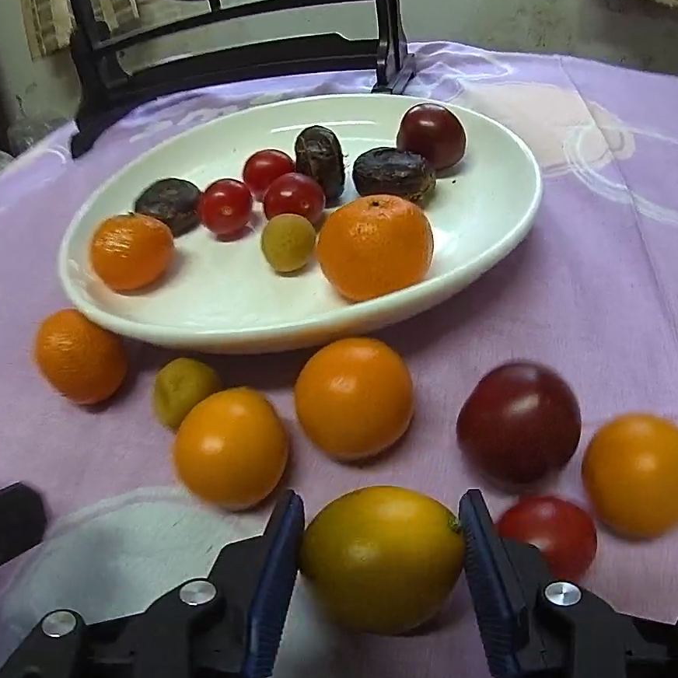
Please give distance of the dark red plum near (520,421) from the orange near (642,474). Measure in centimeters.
3.8
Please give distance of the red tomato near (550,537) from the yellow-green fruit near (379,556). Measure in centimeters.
4.5
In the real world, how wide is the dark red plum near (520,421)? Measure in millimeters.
37
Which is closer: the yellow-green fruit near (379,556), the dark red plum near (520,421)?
yellow-green fruit
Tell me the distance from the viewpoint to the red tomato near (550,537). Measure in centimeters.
11.4
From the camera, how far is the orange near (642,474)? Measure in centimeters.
11.5
